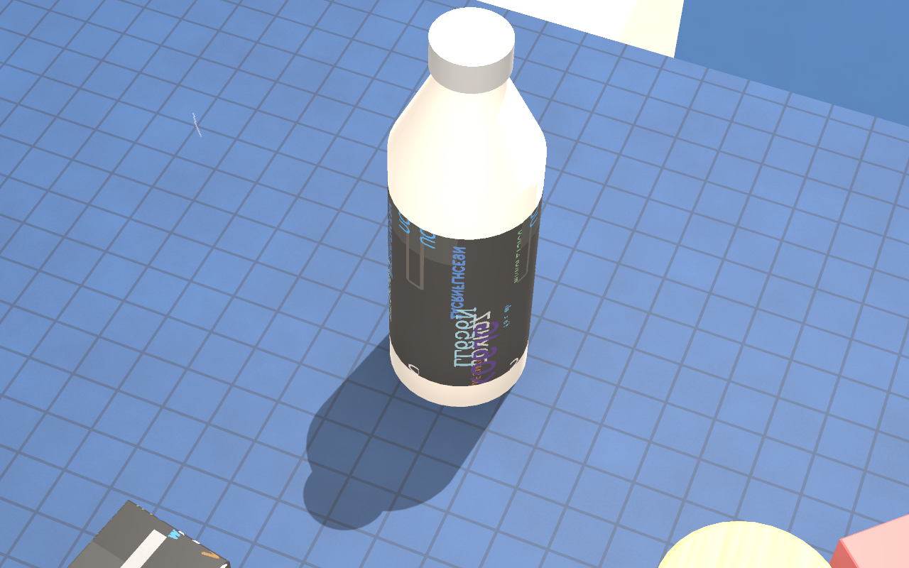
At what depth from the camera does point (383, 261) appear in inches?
28.87

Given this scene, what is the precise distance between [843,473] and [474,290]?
176mm

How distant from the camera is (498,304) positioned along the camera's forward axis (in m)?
0.636

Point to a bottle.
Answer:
[464,217]

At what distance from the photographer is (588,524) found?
650 mm

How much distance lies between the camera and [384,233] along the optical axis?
74.4 centimetres

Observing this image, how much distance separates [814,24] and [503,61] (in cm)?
91.5

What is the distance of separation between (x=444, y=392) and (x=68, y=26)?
300 millimetres

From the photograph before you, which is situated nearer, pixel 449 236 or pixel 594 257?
pixel 449 236

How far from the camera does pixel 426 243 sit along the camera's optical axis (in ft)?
1.993

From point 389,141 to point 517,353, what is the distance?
12.0cm

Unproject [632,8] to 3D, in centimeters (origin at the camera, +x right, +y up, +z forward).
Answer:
(24.5, 38.0, 223.2)

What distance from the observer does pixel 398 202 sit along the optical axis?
23.83 inches

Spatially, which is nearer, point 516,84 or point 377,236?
point 377,236

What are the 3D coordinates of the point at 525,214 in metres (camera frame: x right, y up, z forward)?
(0.027, 0.026, 0.604)

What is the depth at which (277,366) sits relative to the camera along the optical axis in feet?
2.282

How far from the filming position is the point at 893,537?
0.604 meters

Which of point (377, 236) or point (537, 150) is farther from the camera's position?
point (377, 236)
